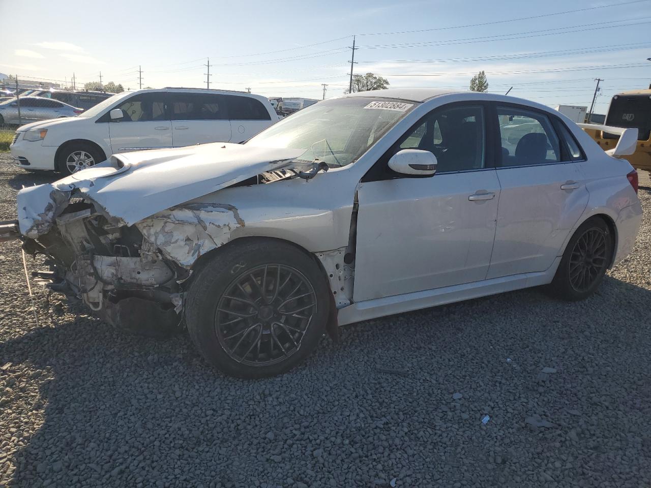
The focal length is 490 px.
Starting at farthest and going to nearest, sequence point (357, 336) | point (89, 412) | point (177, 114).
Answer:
point (177, 114) > point (357, 336) > point (89, 412)

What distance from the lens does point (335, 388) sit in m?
3.04

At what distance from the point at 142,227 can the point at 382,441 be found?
1745 millimetres

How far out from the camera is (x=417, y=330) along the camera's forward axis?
387cm

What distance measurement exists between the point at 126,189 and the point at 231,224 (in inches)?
24.0

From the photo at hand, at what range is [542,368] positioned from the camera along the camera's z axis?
11.2 ft

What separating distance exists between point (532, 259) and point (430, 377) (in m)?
1.57

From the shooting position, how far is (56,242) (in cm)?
302

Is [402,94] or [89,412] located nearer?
[89,412]

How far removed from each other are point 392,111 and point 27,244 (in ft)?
8.52

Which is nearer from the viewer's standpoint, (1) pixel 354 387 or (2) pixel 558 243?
(1) pixel 354 387

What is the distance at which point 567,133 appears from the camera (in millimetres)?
4328

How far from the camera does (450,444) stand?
259 cm

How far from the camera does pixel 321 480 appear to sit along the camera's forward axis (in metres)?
2.30

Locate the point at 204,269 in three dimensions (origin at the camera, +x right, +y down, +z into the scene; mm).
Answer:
(-694, 144, 2824)

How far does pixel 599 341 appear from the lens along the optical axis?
386 centimetres

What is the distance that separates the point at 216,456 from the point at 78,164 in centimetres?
868

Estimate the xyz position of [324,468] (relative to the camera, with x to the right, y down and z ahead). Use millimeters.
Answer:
(-6, 1084, 2383)

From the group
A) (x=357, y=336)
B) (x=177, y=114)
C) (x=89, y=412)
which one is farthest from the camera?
(x=177, y=114)

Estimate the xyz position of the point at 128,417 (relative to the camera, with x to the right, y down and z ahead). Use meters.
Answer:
(-1.06, 0.94, 2.67)

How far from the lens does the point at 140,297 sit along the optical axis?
9.86ft

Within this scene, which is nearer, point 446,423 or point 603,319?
point 446,423

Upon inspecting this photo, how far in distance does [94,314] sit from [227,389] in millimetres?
964
